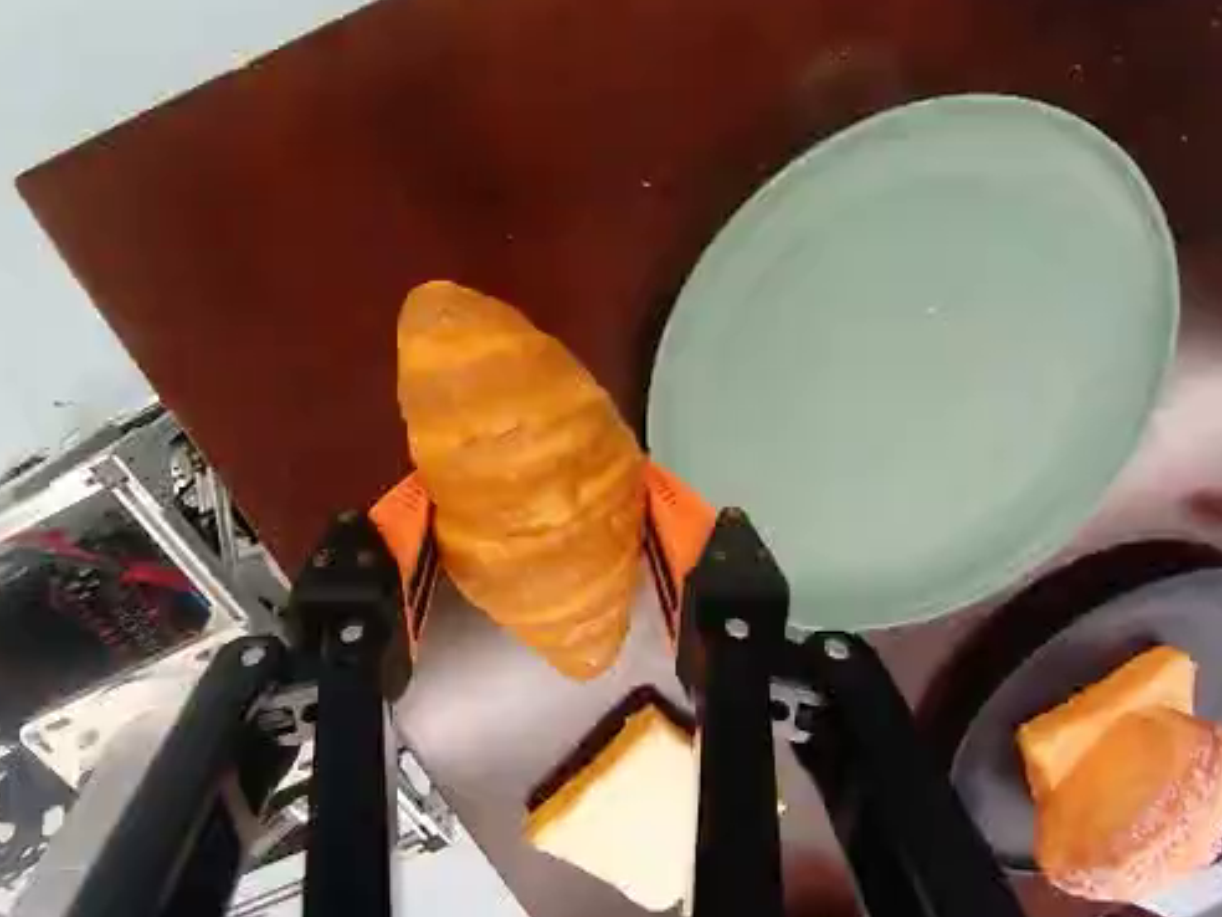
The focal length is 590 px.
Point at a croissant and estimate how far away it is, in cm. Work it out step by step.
Position in the image: (525, 453)
Opposite edges: (435, 501), (635, 442)
Size in the image = √((635 - 435)² + (501 - 442)²) = 209 px
Physical size ≈ 5.7 cm
Depth = focal length · physical size / size in the image = 590 · 5.7 / 209 = 16.1 cm
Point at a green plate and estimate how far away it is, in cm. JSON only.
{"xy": [910, 361], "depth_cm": 28.2}
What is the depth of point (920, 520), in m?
0.311
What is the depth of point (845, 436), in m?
0.292
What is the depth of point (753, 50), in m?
0.237
